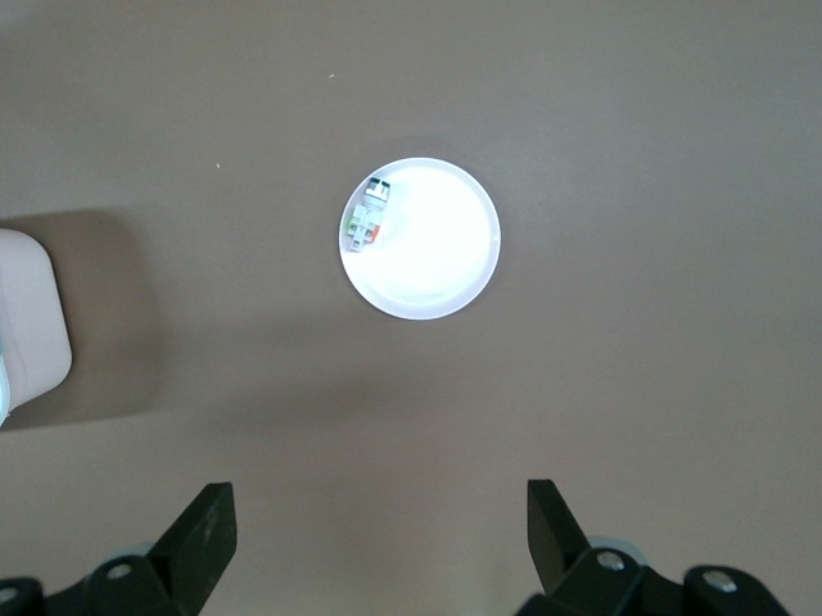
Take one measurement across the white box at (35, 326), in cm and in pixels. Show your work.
True size ≈ 17.7 cm
Edge pixels: (35, 241), (35, 397)
Size in pixels = 397 - 241 = 156 px
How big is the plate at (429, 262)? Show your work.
True size ≈ 18.5 cm
Edge pixels: (339, 238), (500, 238)
Size in pixels = 500 - 339 = 161 px
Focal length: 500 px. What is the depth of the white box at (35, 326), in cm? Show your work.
Depth = focal length · true size / size in pixels = 500 · 17.7 / 156 = 56.7 cm
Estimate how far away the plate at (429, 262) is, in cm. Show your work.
Depth = focal length · true size / size in pixels = 500 · 18.5 / 161 = 57.5 cm
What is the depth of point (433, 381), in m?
0.61
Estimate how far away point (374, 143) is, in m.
0.57
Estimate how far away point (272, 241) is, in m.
0.59
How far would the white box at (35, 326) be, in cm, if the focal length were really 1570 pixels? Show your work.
Depth = focal length · true size / size in pixels = 1570 · 17.7 / 156 = 178.1 cm
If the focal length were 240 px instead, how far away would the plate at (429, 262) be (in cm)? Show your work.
Depth = focal length · true size / size in pixels = 240 · 18.5 / 161 = 27.6 cm
